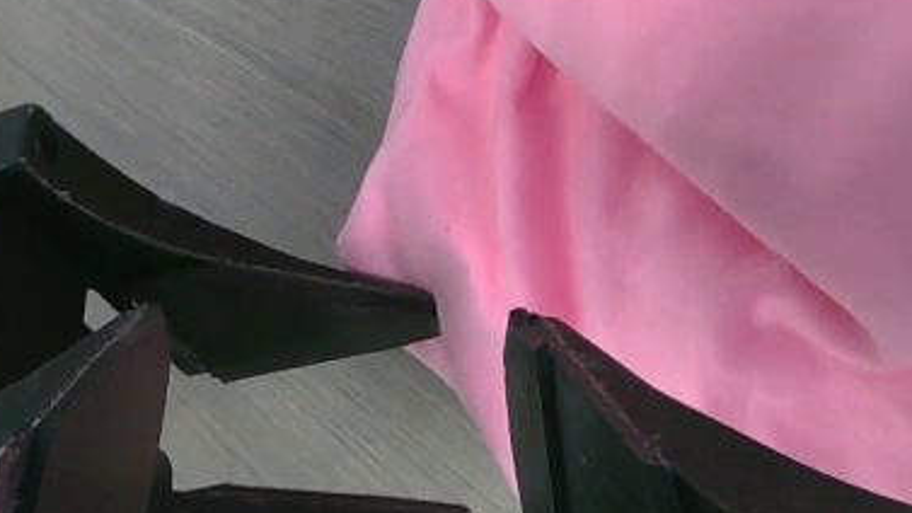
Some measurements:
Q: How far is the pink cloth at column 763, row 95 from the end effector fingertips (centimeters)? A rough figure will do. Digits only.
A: 8
